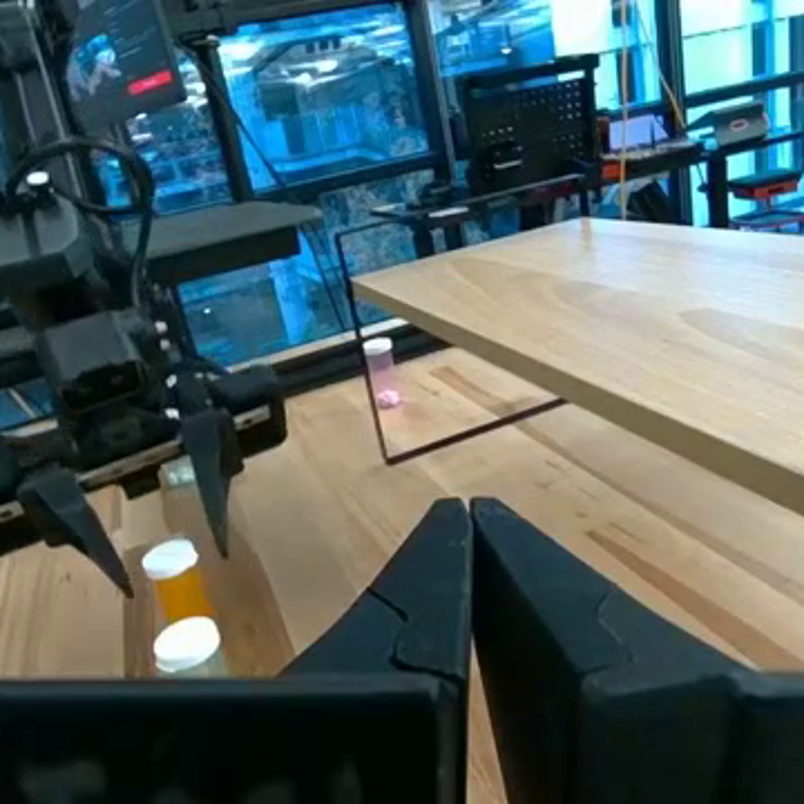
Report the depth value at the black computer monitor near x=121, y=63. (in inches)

The depth of the black computer monitor near x=121, y=63 is 40.6 inches.

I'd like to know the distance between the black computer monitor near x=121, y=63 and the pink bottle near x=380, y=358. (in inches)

The actual distance between the black computer monitor near x=121, y=63 and the pink bottle near x=380, y=358 is close to 27.5 inches.

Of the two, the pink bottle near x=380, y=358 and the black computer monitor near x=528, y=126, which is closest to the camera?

Comparing the pink bottle near x=380, y=358 and the black computer monitor near x=528, y=126, the smaller distance from the camera belongs to the pink bottle.

